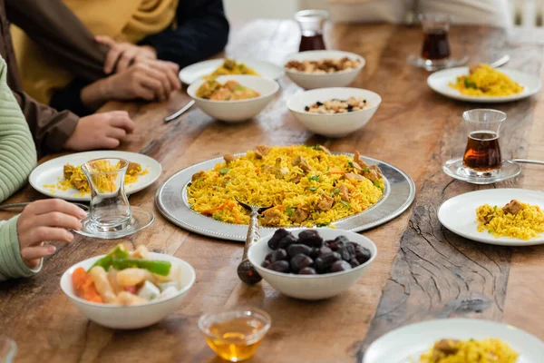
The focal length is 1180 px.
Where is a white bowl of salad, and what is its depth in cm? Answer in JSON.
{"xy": [128, 287], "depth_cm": 139.7}
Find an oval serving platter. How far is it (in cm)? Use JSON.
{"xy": [229, 231], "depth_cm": 165.7}
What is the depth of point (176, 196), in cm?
179.9
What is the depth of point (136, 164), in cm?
188.9
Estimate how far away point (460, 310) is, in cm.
144.4
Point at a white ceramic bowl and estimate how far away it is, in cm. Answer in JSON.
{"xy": [131, 311], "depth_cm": 137.6}
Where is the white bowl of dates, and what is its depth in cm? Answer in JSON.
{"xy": [312, 260], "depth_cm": 143.8}
